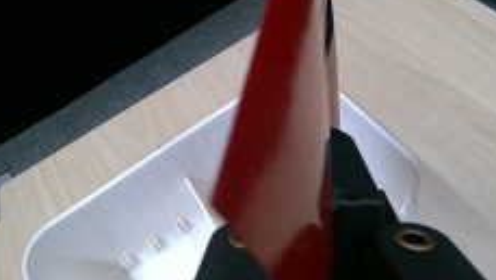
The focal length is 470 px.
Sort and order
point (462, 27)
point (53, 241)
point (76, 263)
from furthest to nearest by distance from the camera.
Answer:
point (462, 27) → point (76, 263) → point (53, 241)

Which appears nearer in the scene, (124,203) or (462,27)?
(124,203)

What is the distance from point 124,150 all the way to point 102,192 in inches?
5.73

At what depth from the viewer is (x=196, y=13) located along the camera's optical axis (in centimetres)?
135.3

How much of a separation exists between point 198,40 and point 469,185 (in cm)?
116.6

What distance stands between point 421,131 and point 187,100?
8.94 inches

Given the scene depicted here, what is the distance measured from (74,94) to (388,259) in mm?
1341

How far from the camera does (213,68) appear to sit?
0.498m

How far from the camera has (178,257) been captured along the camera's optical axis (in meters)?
0.382

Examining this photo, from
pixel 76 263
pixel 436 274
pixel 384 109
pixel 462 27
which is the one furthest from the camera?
pixel 462 27

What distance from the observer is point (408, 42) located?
459mm

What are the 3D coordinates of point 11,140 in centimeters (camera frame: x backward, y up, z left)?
(-140.6, 0.1, 70.3)

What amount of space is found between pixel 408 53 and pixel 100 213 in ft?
1.034

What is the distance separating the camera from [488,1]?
4.336 feet

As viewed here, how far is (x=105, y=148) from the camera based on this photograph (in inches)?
18.53

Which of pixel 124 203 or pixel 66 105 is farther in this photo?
pixel 66 105

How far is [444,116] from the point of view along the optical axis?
404 millimetres

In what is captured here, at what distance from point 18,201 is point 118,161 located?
10.3 cm

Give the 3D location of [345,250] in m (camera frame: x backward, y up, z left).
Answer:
(-0.078, -0.018, -0.016)

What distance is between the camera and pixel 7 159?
4.513 ft

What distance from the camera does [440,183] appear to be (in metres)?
0.371

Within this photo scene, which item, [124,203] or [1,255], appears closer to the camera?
[124,203]

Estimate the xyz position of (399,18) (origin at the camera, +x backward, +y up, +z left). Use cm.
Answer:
(-47.8, 12.5, -15.6)
